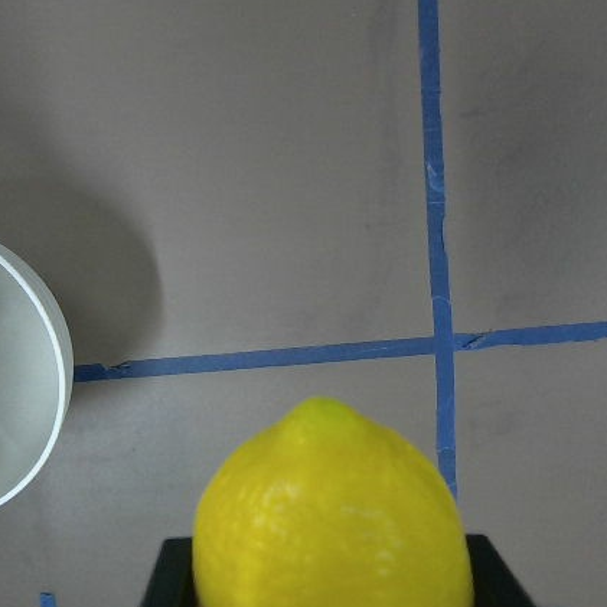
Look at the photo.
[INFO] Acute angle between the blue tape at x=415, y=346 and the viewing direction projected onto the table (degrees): 87
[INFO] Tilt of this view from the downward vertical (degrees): 11
